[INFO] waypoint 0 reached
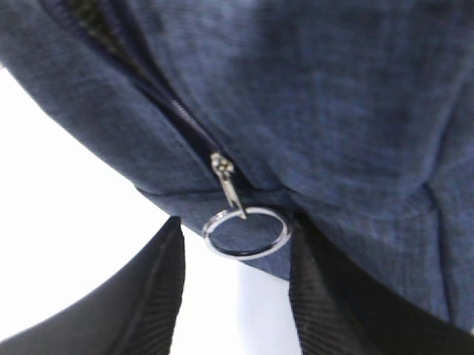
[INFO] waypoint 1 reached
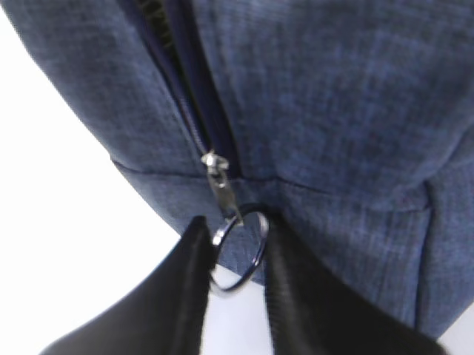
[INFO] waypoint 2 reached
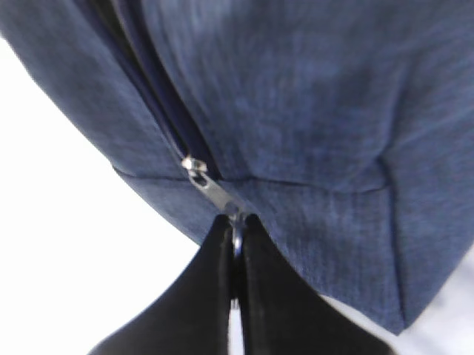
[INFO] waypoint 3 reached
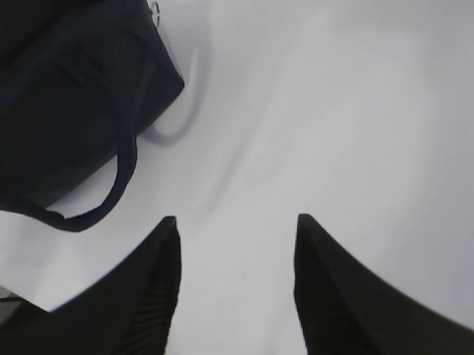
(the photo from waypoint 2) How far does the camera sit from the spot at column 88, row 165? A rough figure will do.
273 millimetres.

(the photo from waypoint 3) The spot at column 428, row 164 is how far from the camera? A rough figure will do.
441 millimetres.

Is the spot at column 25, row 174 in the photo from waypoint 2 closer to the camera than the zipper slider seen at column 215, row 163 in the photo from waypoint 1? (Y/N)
N.

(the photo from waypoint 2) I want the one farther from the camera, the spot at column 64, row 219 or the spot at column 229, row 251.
The spot at column 64, row 219.

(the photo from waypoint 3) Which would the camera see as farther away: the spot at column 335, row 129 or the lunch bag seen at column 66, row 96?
The spot at column 335, row 129.

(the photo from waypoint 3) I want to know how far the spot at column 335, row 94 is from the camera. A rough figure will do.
449 millimetres.

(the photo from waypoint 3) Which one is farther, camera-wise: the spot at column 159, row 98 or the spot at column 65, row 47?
The spot at column 159, row 98.

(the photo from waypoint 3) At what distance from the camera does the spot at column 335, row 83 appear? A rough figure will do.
450 millimetres.

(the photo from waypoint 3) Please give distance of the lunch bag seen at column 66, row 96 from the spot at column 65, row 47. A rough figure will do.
37 millimetres.

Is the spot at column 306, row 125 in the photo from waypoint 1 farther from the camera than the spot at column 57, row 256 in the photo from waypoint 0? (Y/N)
N.

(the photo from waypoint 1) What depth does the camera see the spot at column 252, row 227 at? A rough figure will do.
126 millimetres.

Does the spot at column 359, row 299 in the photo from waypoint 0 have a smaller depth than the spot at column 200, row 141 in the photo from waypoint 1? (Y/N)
Y.

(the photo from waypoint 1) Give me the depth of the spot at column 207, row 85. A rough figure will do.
81 millimetres.

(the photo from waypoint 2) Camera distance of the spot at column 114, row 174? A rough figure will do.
259 millimetres.

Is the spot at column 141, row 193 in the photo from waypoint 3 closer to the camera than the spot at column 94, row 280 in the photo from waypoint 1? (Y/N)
N.

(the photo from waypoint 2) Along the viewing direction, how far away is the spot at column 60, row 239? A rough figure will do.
239 millimetres.

